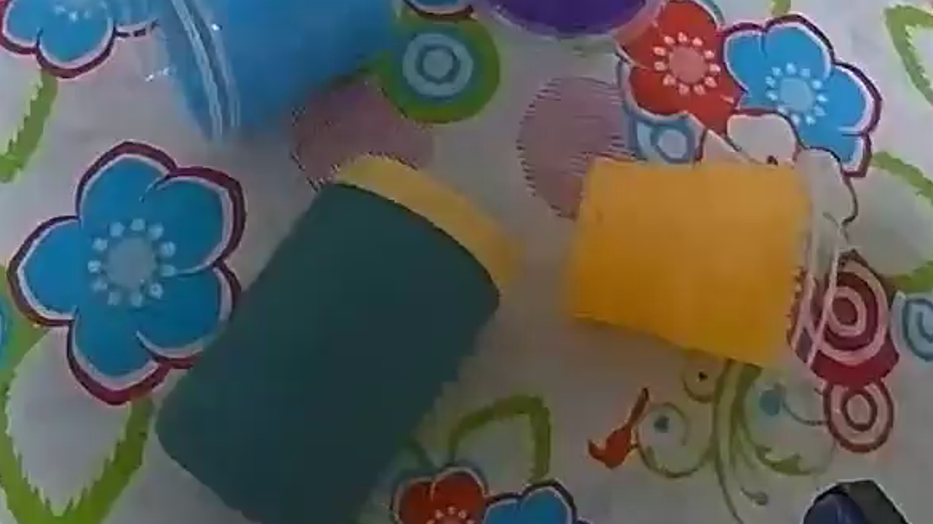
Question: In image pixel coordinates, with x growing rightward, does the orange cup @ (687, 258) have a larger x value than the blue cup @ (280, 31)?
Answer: Yes.

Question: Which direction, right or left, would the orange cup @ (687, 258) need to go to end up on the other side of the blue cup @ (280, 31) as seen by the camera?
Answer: Left.

